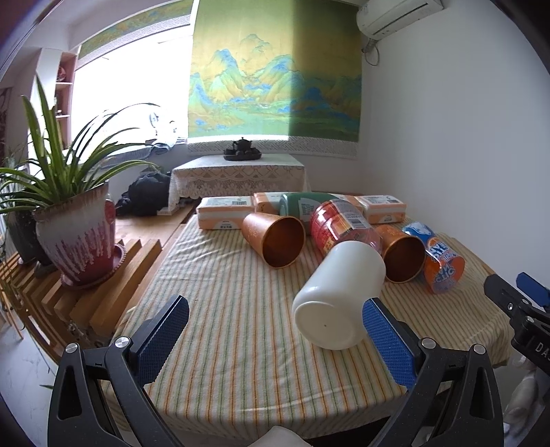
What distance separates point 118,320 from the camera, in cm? 22.1 cm
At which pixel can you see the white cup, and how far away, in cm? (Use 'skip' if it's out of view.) 339,296, 15.2 cm
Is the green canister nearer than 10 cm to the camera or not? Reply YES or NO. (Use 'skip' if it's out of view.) NO
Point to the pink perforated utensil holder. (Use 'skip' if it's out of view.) skip
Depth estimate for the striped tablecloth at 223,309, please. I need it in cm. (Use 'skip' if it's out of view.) 22.3 cm
